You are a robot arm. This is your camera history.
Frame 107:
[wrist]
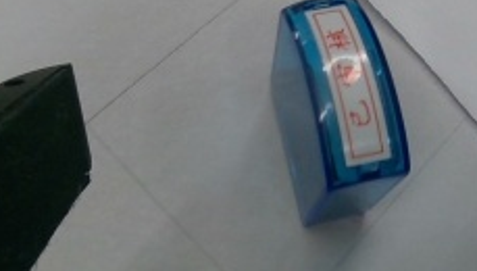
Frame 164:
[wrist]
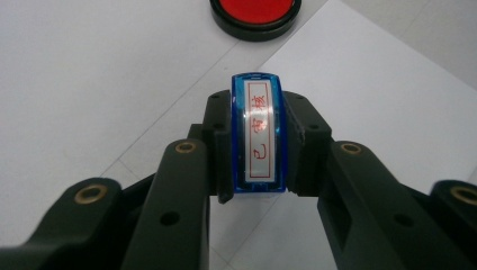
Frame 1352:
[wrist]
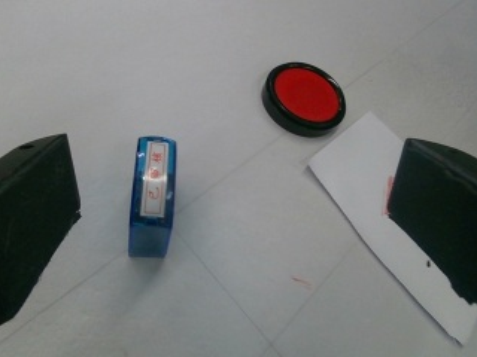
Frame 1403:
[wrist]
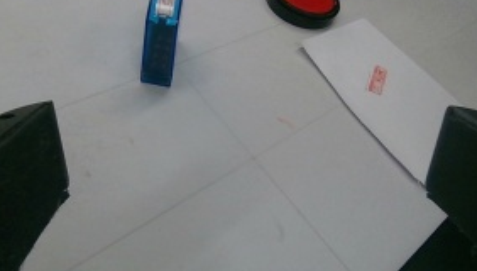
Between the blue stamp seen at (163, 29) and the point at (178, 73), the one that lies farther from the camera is the point at (178, 73).
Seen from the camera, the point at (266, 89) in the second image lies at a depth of 109 mm.
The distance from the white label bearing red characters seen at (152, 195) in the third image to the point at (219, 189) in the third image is 77 mm.
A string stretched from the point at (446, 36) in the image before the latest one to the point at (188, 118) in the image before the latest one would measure 339 mm.
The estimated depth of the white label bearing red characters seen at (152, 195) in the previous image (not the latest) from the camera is 141 mm.
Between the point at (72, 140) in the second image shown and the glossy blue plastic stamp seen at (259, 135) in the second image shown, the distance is 127 mm.
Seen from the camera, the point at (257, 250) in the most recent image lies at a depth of 204 mm.
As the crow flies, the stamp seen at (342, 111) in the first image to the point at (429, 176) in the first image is 67 mm.
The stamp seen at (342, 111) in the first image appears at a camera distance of 97 mm.
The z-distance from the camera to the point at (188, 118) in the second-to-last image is 233 mm.
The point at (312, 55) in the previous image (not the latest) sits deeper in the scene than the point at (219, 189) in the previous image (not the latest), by 93 mm.
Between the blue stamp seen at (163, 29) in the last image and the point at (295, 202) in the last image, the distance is 131 mm.
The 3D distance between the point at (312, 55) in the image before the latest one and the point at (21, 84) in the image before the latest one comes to 242 mm.
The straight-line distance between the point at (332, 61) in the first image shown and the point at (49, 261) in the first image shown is 105 mm.
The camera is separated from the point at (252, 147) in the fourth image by 243 mm.
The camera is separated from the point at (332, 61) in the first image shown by 99 mm.
